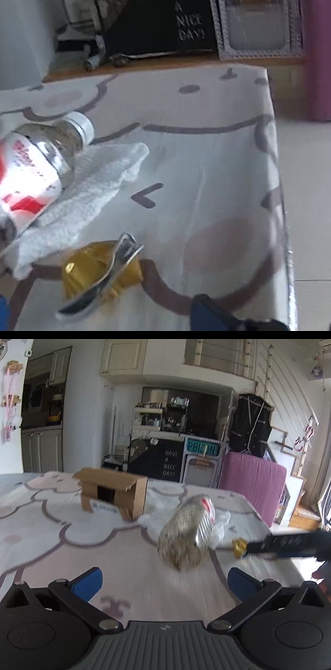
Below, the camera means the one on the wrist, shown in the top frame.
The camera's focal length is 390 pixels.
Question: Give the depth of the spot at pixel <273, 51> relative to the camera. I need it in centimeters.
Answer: 185.2 cm

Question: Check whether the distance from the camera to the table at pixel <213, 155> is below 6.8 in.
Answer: No

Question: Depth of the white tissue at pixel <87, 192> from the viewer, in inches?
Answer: 11.0 in

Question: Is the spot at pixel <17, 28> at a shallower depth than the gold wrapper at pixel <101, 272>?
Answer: No

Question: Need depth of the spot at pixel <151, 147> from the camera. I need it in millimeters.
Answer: 344 mm

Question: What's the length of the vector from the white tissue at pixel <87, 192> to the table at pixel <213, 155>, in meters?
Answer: 0.107 m

